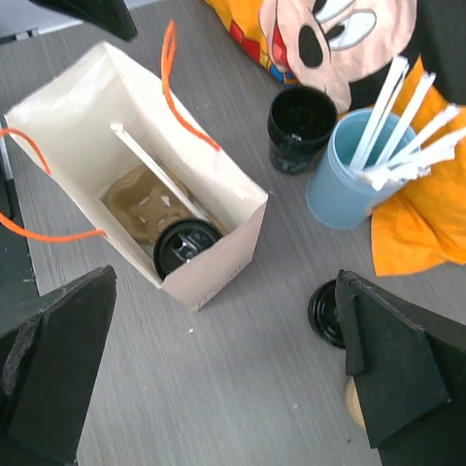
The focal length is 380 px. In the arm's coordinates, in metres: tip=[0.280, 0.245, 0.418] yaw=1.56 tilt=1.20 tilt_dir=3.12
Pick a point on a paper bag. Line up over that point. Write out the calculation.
Paper bag: pixel (107, 91)
Spot straight below the gripper: (218, 336)
Offset right in the picture ≈ -0.119 m
Offset up in the picture ≈ 0.229 m
Picture right, in the arm's axes = (cos(yaw), sin(yaw)) = (cos(1.56), sin(1.56)) = (0.011, 1.000)
Picture up, in the arm's axes = (-sin(yaw), cos(yaw)) = (-1.000, 0.011)
Move = offset right × picture right + offset up × picture up = -0.119 × (0.011, 1.000) + 0.229 × (-1.000, 0.011) = (-0.230, -0.116) m
Goal = tip + move = (0.280, 0.245) + (-0.230, -0.116) = (0.050, 0.129) m
Distance to move = √((-0.230)² + (-0.116)²) = 0.258 m
Lined up already (within 0.02 m)? 0.258 ≥ 0.02, so no
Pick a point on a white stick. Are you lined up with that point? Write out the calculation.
White stick: pixel (426, 80)
Spot straight below the gripper: (218, 336)
Offset right in the picture ≈ 0.220 m
Offset up in the picture ≈ 0.259 m
Picture right, in the arm's axes = (cos(yaw), sin(yaw)) = (cos(1.56), sin(1.56)) = (0.011, 1.000)
Picture up, in the arm's axes = (-sin(yaw), cos(yaw)) = (-1.000, 0.011)
Move = offset right × picture right + offset up × picture up = 0.220 × (0.011, 1.000) + 0.259 × (-1.000, 0.011) = (-0.257, 0.223) m
Goal = tip + move = (0.280, 0.245) + (-0.257, 0.223) = (0.023, 0.468) m
Distance to move = √((-0.257)² + 0.223²) = 0.340 m
Lined up (within 0.02 m)? 0.340 ≥ 0.02, so no
